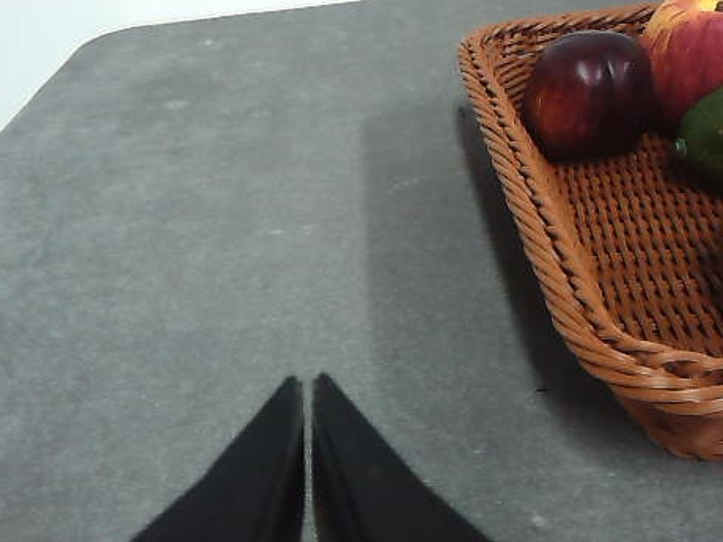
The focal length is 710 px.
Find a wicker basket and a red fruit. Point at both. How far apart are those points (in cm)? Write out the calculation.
Wicker basket: pixel (616, 231), depth ≈ 32.1 cm
Red fruit: pixel (588, 98), depth ≈ 34.2 cm
Difference across the image ≈ 6.4 cm
Depth difference = 34.2 − 32.1 = 2.1 cm
Straight-line distance = √(difference across the image² + depth difference²) = √(6.4² + 2.1²) = 6.7 cm
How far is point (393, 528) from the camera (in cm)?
7.7
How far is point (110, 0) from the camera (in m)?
0.705
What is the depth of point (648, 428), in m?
0.231
